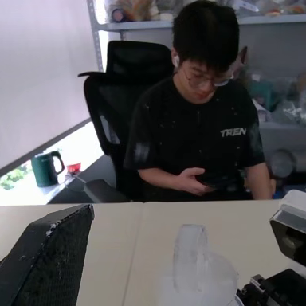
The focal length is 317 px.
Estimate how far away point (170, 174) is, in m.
1.05
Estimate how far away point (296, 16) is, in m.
1.32
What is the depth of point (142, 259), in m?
0.54
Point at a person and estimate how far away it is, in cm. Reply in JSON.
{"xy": [198, 128], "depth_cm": 101.1}
